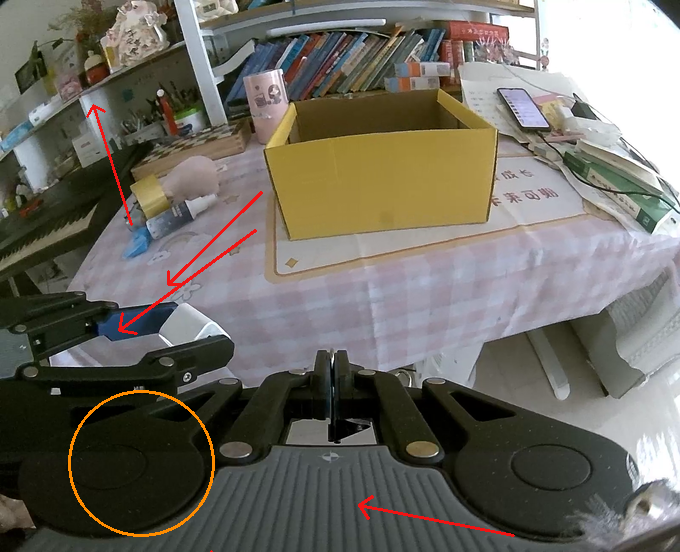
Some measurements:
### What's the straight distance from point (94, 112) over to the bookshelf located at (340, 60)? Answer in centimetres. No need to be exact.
About 76 cm.

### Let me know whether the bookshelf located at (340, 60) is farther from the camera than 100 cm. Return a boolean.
False

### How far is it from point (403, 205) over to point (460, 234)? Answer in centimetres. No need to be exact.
About 7 cm.

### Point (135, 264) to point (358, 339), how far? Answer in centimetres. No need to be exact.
About 33 cm.

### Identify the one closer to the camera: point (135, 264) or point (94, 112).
Point (135, 264).

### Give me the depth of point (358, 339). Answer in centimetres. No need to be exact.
About 37 cm.

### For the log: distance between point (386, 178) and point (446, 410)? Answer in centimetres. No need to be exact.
About 28 cm.

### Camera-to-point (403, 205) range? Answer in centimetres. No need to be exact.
About 33 cm.

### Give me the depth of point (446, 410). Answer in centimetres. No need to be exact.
About 7 cm.

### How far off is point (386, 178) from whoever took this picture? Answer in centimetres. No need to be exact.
About 31 cm.

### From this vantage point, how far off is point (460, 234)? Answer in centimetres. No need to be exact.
About 33 cm.

